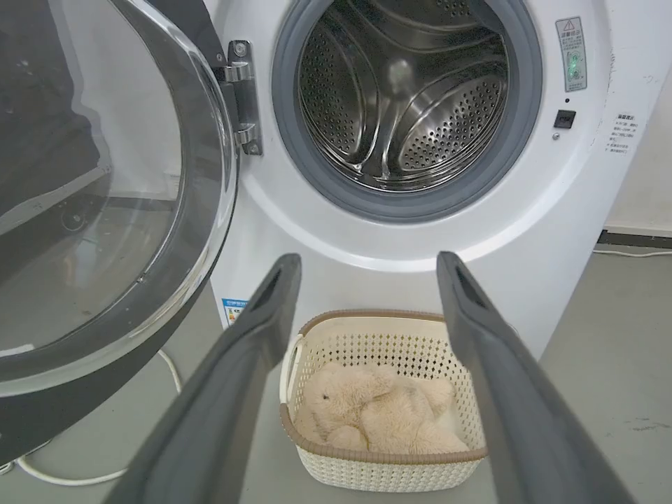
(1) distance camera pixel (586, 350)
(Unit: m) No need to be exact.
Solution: Close to 0.68 metres.
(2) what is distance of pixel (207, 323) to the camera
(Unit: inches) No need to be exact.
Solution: I'd say 31 inches.
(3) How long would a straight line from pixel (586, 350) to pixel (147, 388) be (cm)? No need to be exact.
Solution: That's roughly 88 centimetres.
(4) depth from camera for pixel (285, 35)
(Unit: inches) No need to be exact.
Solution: It's 16 inches away.
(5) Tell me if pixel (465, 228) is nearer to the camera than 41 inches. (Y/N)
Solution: Y
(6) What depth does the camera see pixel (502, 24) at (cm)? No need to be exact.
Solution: It's 35 centimetres away.
